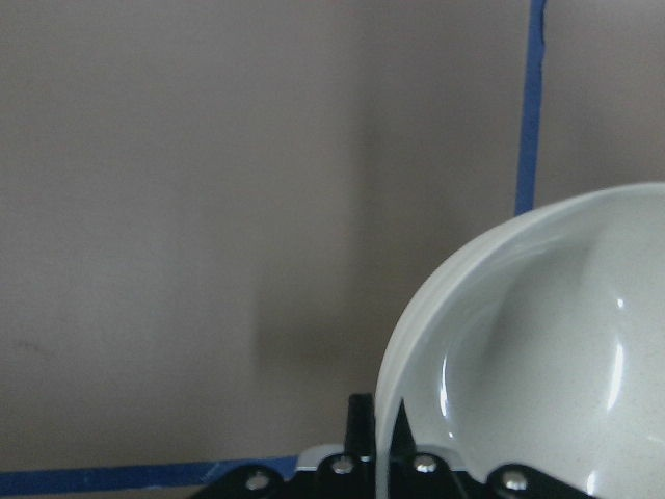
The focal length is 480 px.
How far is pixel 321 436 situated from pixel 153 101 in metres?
0.16

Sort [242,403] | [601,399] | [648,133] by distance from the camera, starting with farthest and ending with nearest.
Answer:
[648,133], [242,403], [601,399]

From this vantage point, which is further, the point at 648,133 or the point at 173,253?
the point at 648,133

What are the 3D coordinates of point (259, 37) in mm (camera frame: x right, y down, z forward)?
(-32, -90, 204)

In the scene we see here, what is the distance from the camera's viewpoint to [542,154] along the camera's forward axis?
0.774 ft

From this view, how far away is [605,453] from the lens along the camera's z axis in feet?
0.59

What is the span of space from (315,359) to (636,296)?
12.8 cm

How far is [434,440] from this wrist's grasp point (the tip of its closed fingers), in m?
0.04

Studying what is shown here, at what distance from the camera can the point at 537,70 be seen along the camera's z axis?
23.4cm

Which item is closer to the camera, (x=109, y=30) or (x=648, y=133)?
(x=109, y=30)

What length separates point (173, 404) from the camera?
201mm

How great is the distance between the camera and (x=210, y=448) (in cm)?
20.5

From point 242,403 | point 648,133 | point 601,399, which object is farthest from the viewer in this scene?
point 648,133

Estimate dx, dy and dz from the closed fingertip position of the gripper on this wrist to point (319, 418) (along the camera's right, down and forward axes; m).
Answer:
(-0.019, 0.017, 0.055)

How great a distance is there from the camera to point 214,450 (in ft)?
0.67

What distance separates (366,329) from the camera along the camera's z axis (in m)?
0.22

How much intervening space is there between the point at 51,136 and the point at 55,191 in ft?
0.07

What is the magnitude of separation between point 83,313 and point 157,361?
0.114 ft

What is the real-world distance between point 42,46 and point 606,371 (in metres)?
0.25

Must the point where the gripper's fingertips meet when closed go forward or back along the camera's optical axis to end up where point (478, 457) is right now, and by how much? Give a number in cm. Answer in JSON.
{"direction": "forward", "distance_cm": 3.0}

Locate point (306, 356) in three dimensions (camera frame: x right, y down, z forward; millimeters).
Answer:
(-13, 46, 213)

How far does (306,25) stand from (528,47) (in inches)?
4.27

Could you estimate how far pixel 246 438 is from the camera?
0.21 metres

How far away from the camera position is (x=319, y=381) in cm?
21.4

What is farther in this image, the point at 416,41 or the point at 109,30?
the point at 416,41

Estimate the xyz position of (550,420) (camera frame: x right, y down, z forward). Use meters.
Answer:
(0.084, 0.066, 0.187)

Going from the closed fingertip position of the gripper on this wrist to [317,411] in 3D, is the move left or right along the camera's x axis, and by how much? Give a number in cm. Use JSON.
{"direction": "left", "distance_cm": 2.0}
